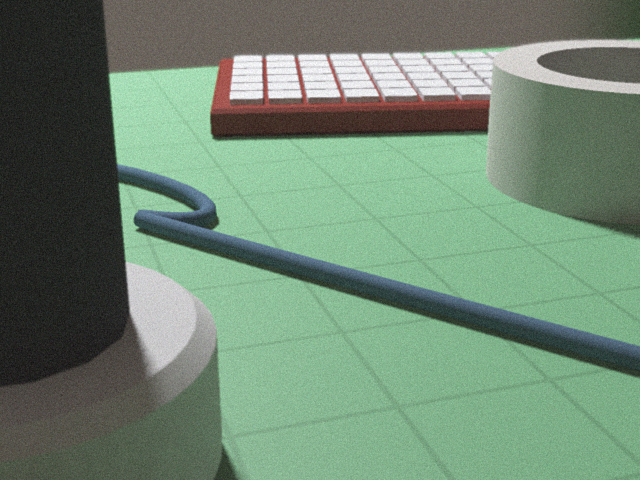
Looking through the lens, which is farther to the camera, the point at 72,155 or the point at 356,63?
the point at 356,63

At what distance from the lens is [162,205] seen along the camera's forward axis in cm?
36.7

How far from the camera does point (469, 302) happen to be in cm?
26.9

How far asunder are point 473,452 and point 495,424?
1.3 cm

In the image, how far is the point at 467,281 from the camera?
298 millimetres

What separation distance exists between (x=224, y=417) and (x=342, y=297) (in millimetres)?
73

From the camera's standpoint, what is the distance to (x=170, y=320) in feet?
0.640

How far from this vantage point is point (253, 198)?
0.374 m

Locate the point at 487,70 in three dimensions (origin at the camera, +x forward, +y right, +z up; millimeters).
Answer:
(521, 92, 93)

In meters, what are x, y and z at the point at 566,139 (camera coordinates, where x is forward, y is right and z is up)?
(0.345, 0.090, 0.037)

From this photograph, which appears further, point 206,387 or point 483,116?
point 483,116

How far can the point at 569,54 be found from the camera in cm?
41.0

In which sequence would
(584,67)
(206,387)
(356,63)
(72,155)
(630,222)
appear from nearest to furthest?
(72,155) → (206,387) → (630,222) → (584,67) → (356,63)

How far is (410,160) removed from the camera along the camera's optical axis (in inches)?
16.58

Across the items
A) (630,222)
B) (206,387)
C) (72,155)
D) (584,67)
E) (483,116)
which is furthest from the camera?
(483,116)

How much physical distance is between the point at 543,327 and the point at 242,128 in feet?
0.775

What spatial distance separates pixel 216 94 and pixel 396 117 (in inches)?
3.70

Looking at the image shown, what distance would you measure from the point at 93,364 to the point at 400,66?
1.288 feet

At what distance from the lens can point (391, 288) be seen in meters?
0.282

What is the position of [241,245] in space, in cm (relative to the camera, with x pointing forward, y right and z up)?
(31.3, -2.6, -0.2)

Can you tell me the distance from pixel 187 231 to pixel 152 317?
132mm

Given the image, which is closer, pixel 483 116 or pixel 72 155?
pixel 72 155

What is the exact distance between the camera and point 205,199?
354 millimetres
